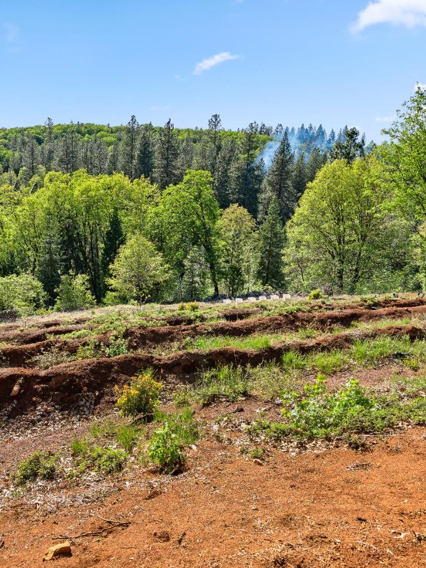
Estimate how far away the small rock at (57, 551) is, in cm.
432.4
